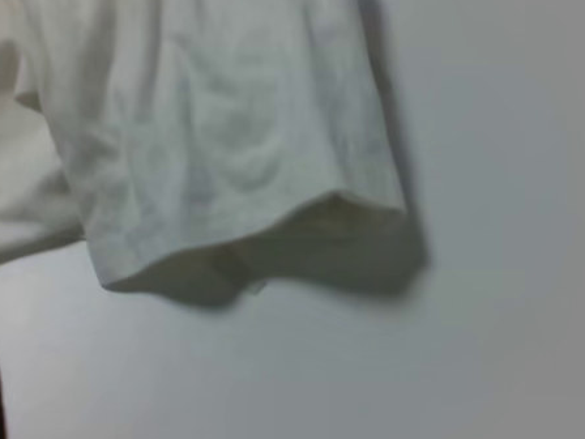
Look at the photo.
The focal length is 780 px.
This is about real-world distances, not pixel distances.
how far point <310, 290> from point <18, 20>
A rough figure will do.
about 20 cm

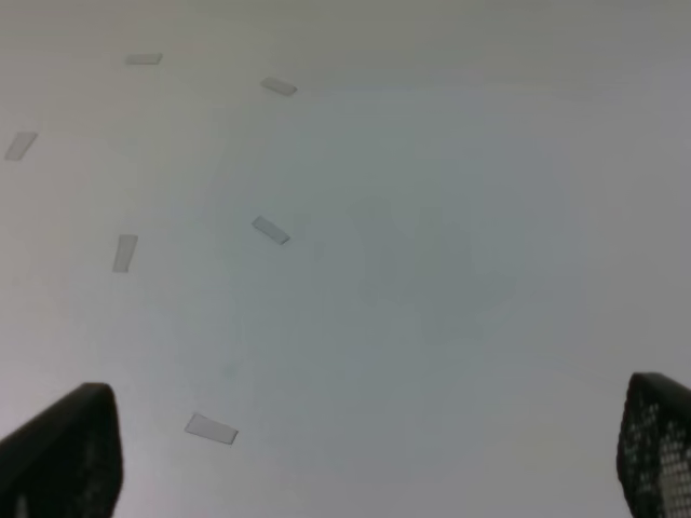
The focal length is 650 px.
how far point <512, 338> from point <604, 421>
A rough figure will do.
about 7 cm

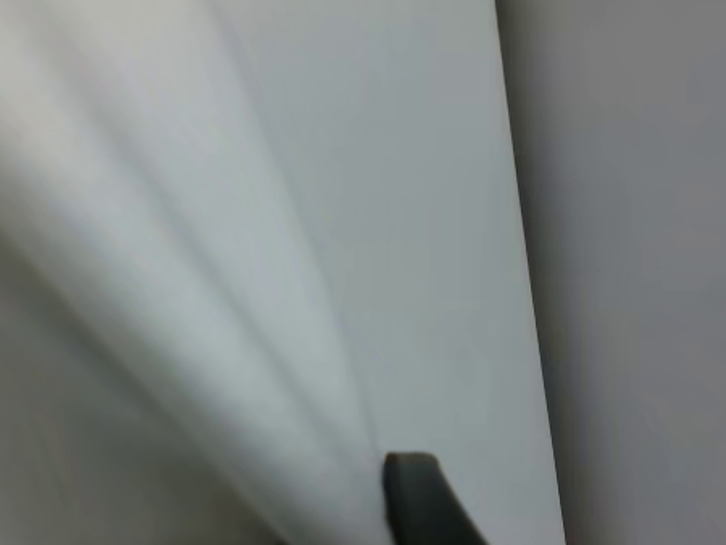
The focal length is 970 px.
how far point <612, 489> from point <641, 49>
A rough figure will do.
about 22 cm

